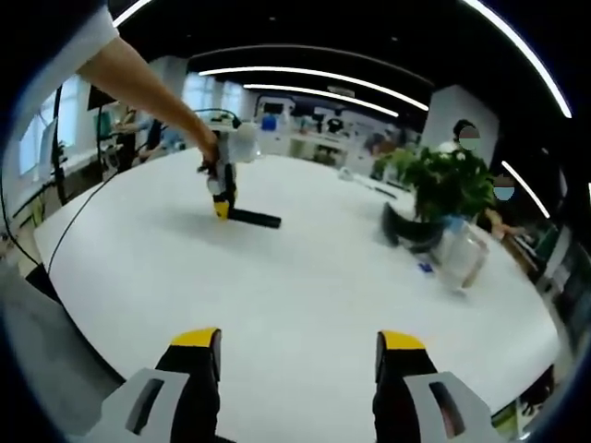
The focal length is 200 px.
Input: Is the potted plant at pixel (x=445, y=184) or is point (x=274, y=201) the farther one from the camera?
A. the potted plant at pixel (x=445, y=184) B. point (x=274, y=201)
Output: B.
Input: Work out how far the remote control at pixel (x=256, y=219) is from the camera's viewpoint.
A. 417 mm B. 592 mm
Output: A.
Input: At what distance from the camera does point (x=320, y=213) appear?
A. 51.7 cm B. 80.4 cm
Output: A.
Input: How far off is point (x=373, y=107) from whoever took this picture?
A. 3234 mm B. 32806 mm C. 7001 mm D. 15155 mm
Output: A.
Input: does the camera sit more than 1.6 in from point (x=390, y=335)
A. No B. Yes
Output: B.
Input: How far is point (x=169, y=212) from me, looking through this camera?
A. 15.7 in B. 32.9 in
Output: A.
